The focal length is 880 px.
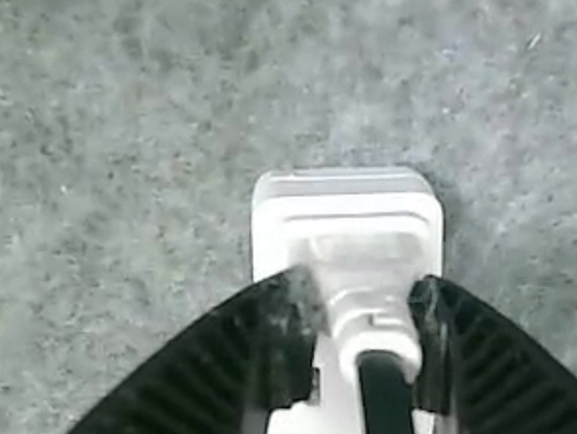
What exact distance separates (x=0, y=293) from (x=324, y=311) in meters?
0.060

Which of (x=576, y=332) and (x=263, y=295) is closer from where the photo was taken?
(x=263, y=295)

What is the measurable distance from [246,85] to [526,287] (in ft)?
0.186

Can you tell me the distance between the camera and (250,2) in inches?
4.94

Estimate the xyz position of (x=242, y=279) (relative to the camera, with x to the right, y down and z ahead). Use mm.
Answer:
(-7, 10, 149)

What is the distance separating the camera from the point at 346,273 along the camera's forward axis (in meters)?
0.126

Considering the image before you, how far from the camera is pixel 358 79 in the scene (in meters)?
0.129

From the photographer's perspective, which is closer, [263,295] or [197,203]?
[263,295]

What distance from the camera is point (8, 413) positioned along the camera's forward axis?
0.166 meters

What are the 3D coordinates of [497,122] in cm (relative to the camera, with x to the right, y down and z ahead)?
(3.1, -1.4, 13.1)

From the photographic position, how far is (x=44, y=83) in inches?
5.31

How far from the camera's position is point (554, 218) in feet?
0.452

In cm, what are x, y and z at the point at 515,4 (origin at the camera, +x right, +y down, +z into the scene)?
(3.2, -3.0, 12.1)

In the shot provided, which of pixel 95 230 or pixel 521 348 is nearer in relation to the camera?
pixel 521 348

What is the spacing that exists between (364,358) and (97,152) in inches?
2.11

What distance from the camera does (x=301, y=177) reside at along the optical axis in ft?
0.444

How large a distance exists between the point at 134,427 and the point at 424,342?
3.9 centimetres

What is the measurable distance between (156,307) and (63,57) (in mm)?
44

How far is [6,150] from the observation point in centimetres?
14.1

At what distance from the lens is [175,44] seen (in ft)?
0.425
